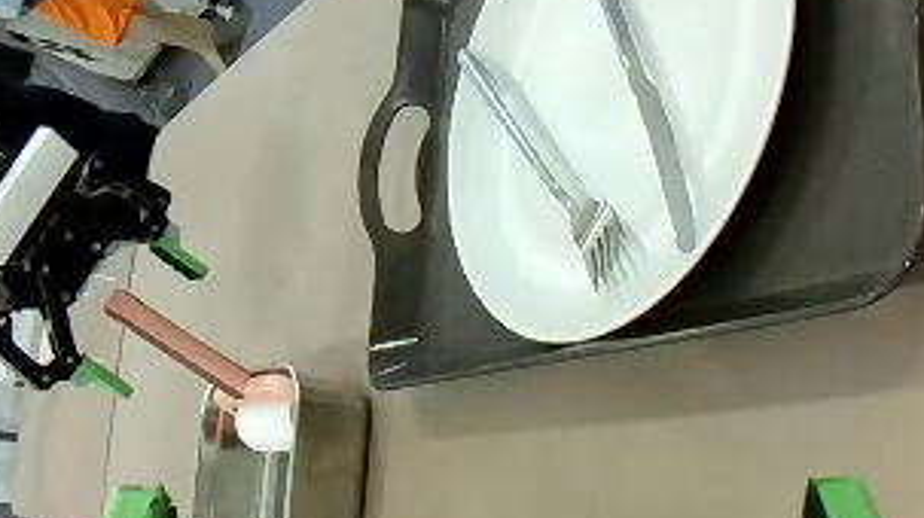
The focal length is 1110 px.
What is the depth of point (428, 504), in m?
0.607
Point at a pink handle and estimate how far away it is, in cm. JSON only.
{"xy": [224, 373], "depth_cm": 70.7}
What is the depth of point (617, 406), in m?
0.495
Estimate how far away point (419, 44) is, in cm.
69.5
